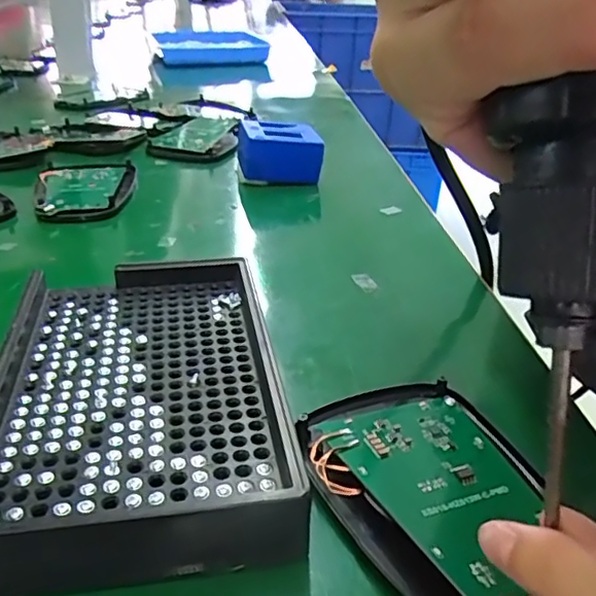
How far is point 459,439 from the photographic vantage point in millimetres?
195

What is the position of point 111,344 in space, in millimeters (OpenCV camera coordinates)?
(-69, 17, 224)

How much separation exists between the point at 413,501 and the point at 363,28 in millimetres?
1866

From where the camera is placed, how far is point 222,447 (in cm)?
17.9

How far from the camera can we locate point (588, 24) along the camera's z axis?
97 mm

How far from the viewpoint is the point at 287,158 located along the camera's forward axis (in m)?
0.412

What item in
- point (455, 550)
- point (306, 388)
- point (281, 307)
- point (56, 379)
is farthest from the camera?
point (281, 307)

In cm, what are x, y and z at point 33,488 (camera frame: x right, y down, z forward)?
(-7.1, 5.1, 16.3)

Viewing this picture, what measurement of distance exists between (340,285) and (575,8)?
206 millimetres

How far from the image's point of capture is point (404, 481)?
0.177 meters

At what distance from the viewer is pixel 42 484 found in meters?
0.164

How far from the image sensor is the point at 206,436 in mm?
182

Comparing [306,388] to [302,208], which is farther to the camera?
[302,208]

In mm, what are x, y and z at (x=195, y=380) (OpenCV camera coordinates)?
(-35, 28, 204)

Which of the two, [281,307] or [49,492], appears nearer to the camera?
[49,492]

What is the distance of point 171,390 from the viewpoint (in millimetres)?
200

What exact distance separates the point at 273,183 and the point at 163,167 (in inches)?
3.59

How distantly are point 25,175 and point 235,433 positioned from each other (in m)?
0.342

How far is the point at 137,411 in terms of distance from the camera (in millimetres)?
191

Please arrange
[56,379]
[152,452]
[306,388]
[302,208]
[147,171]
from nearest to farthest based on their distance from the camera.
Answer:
[152,452] → [56,379] → [306,388] → [302,208] → [147,171]

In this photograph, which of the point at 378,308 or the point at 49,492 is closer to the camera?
the point at 49,492

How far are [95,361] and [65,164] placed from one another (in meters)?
0.275

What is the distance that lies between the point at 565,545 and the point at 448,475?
0.062m
